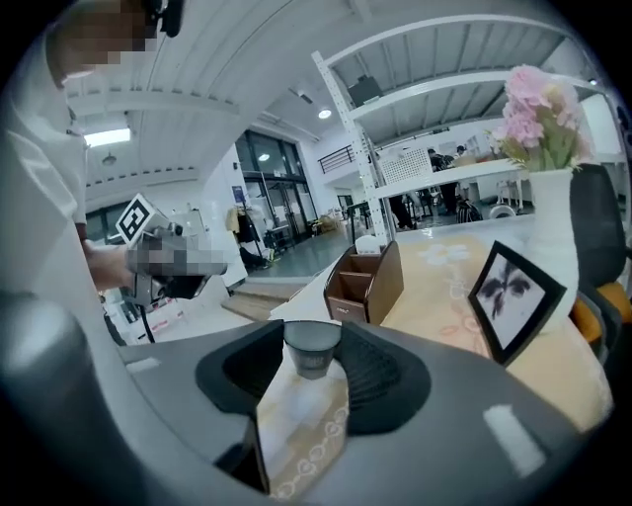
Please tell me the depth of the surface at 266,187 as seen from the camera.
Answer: 447 cm
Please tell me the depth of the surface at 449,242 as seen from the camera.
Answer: 44 cm
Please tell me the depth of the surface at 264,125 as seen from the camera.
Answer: 406 cm
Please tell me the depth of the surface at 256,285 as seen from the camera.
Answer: 254 cm
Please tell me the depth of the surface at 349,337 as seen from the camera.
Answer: 9 cm
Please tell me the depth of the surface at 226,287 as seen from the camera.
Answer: 263 cm
